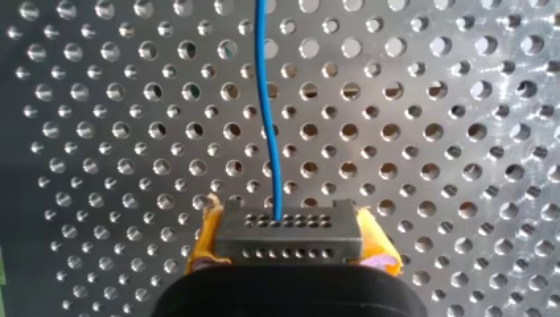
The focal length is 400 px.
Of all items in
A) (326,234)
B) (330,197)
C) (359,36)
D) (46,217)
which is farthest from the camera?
(46,217)

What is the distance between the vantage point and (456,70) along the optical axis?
0.190 metres

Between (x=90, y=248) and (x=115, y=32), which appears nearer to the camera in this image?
(x=115, y=32)

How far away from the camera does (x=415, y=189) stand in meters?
0.205

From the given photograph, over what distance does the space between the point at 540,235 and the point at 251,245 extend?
16.8 cm

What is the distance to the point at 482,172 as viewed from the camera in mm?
199

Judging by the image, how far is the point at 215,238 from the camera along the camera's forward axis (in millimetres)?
117

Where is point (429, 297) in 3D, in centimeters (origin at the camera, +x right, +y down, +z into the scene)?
(8.2, 7.1, 22.1)

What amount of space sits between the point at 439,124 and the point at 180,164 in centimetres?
13.5

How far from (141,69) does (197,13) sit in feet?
0.131

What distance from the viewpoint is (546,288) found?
0.695 ft

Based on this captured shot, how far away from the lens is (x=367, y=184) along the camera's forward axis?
210 millimetres

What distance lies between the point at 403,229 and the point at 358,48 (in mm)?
97

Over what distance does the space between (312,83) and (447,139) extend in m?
0.072

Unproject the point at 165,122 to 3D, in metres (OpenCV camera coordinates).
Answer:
(-0.061, -0.025, 0.209)

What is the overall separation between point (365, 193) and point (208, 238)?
0.109 meters

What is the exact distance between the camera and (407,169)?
0.664 ft

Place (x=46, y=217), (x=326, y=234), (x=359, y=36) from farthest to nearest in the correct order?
(x=46, y=217), (x=359, y=36), (x=326, y=234)

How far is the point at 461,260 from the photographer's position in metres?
0.213

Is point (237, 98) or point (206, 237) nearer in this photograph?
point (206, 237)

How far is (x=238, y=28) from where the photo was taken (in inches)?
7.56

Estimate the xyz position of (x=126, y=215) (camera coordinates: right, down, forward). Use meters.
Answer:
(-0.089, 0.026, 0.227)

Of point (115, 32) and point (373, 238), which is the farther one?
point (115, 32)
